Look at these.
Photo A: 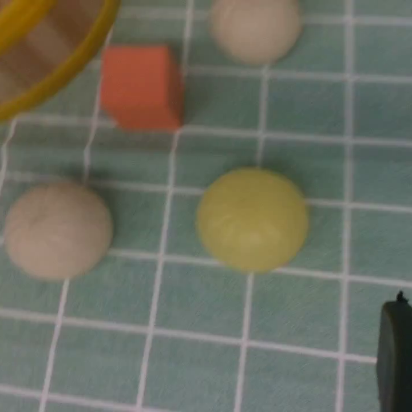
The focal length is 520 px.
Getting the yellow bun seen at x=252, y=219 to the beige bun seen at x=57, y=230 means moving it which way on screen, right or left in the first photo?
left
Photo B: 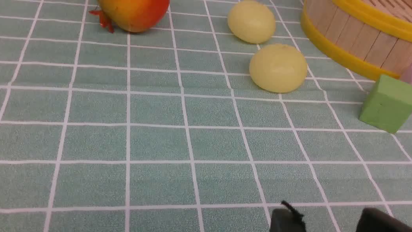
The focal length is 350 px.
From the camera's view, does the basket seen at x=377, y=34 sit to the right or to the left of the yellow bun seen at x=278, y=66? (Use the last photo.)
right
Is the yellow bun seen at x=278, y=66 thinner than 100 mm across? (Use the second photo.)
yes
